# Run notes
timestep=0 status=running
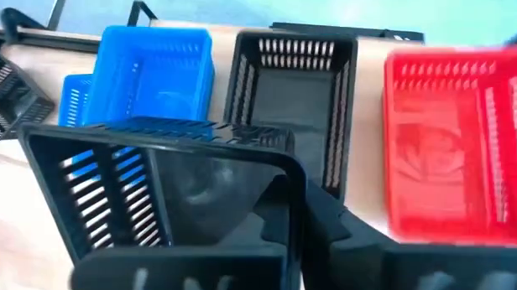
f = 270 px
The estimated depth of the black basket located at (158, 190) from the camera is 153 mm.
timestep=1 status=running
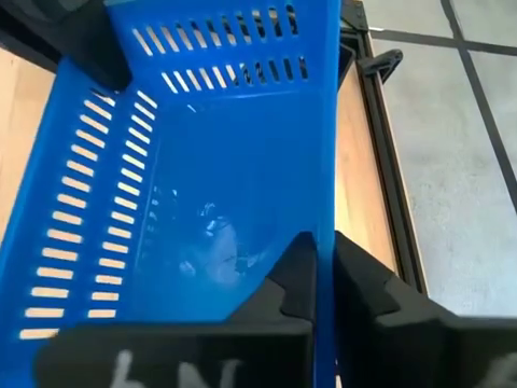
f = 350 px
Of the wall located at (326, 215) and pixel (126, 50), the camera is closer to the wall located at (326, 215).
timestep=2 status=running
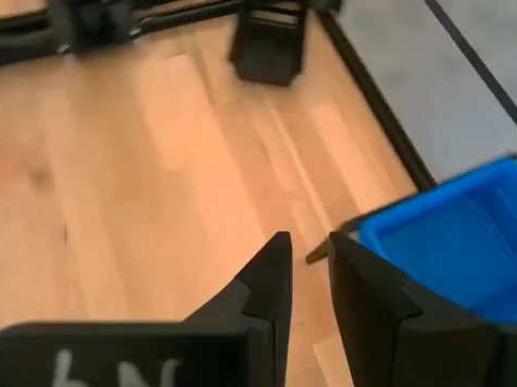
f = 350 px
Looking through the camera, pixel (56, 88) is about 536 mm away.
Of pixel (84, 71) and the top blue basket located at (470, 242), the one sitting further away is pixel (84, 71).
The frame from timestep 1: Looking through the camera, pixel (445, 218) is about 1377 mm away.
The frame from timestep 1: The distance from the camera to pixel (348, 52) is 459 mm.
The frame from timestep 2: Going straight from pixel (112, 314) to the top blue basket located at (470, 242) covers 404 mm.
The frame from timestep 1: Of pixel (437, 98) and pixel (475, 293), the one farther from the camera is pixel (437, 98).
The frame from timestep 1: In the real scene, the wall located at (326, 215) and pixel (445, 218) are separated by 1484 mm, point to point.
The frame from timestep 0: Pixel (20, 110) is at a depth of 532 mm.
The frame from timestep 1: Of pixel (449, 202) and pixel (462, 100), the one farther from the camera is pixel (462, 100).
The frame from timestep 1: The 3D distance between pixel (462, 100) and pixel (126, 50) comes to 1845 mm.
